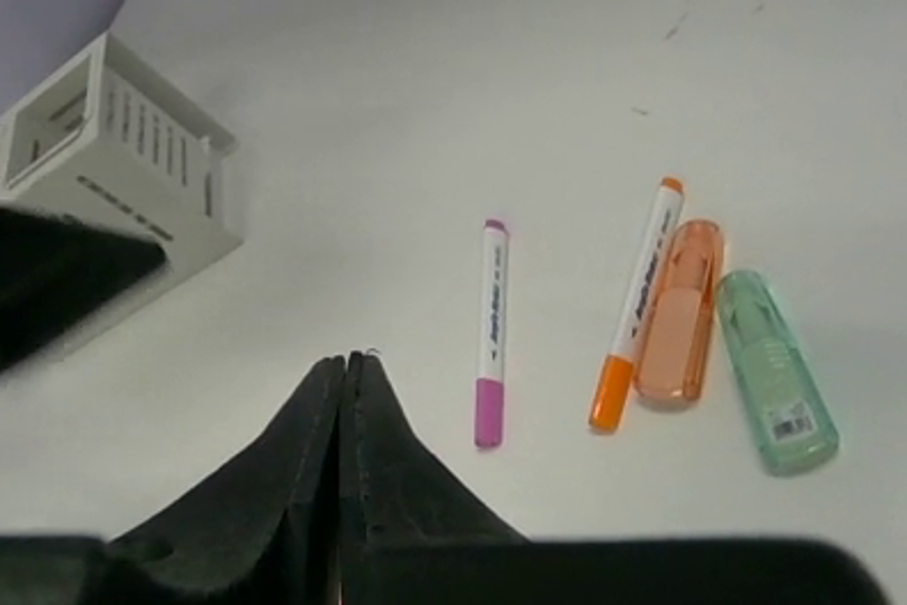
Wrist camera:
(1) Would a rule saying the gripper must be to the right of the magenta-ended pen at pixel (495, 234), in the camera's view, be satisfied?
(A) yes
(B) no
Solution: (B) no
(2) In a 1x2 grid whose cells are indexed by increasing x, which cell contains the white organiser box at pixel (108, 147), column 0 or column 1?
(A) column 1
(B) column 0
Solution: (B) column 0
